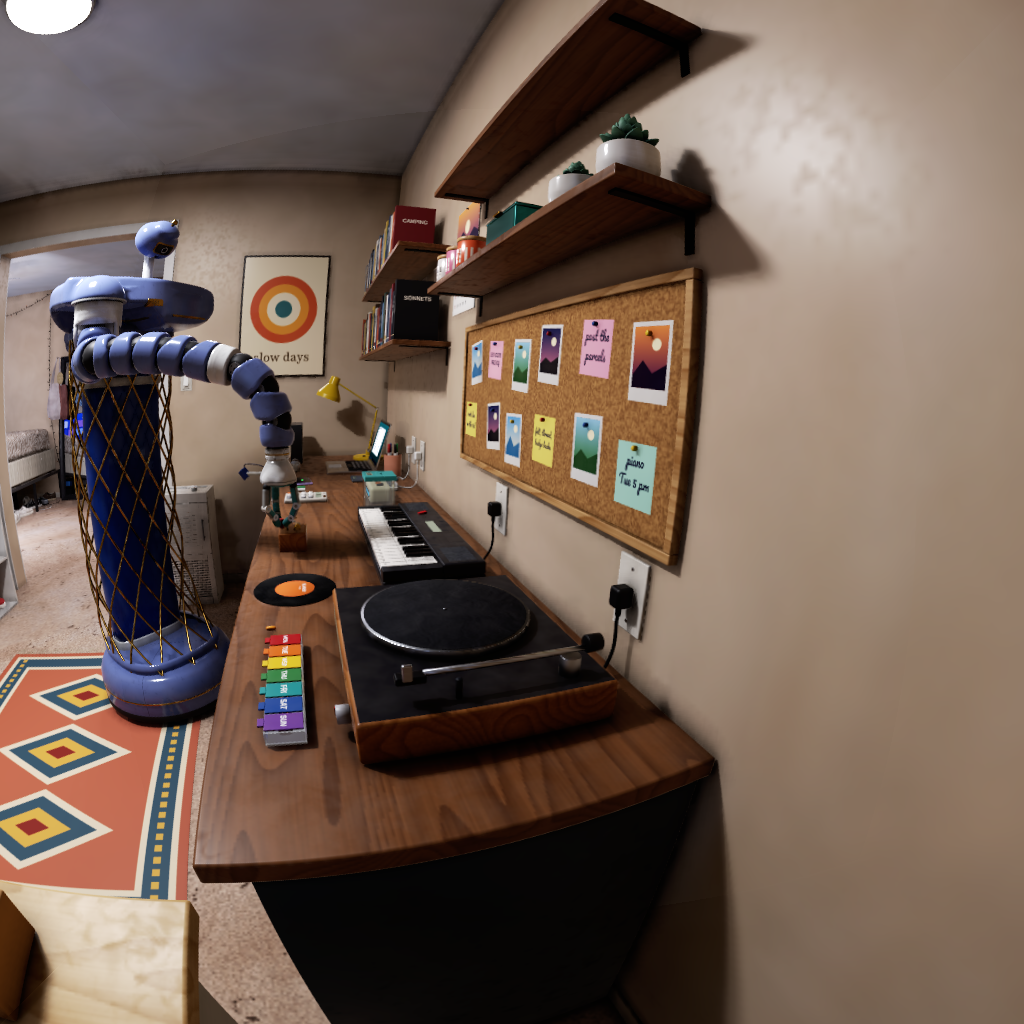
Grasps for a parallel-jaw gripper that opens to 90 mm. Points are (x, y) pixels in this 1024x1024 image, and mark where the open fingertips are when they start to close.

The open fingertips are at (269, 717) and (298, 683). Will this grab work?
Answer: No

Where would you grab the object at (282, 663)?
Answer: [[256, 688], [310, 685]]

